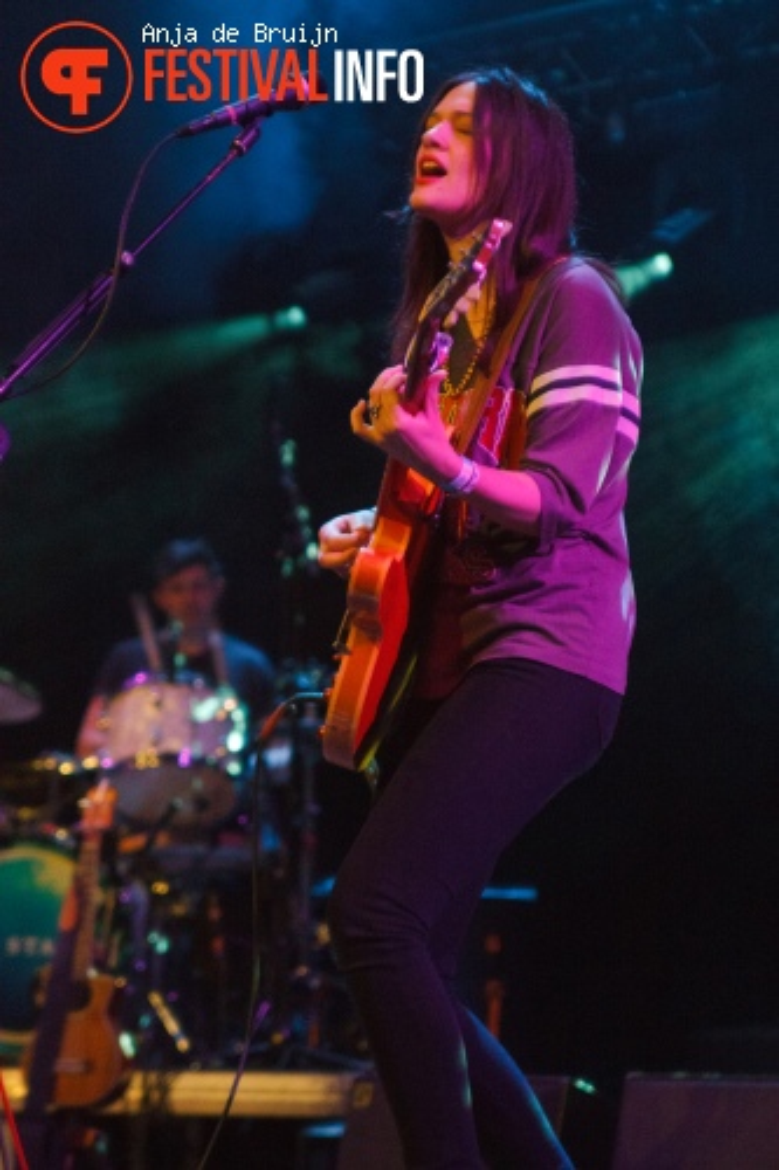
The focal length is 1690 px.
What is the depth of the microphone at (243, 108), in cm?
349.6
